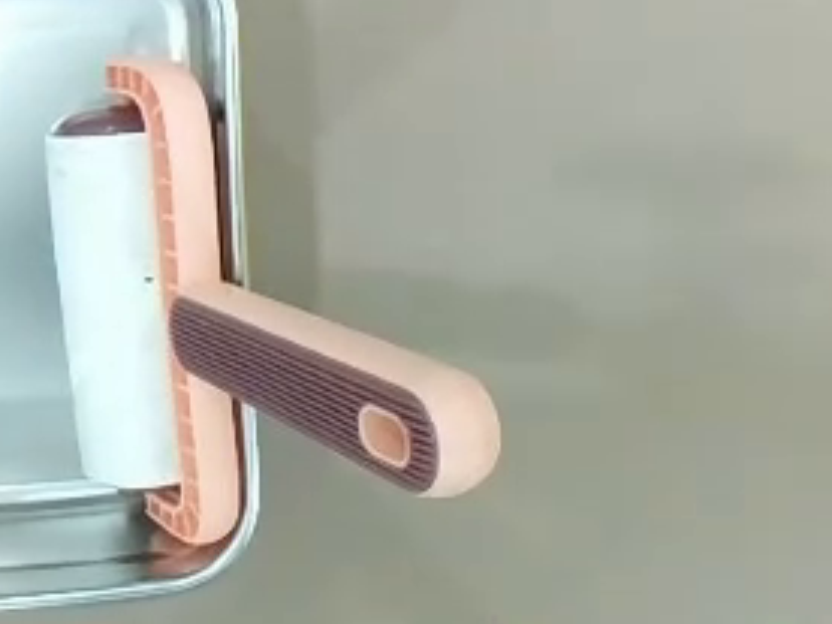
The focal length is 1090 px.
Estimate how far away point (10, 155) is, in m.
0.302
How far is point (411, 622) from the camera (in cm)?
39.0
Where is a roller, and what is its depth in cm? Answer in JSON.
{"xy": [170, 342], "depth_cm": 27.7}
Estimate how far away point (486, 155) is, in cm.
34.3
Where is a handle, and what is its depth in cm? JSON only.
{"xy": [405, 417], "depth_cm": 20.1}
